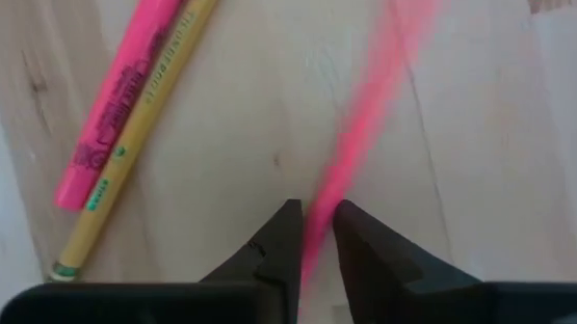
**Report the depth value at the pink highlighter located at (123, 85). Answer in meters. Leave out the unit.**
0.091

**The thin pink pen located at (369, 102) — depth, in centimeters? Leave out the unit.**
10.1

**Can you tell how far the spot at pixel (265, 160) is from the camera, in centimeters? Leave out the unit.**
10.0

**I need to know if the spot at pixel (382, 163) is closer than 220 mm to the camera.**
Yes.

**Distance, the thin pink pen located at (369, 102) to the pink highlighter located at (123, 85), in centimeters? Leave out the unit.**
7.0

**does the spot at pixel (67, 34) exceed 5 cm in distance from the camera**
Yes.

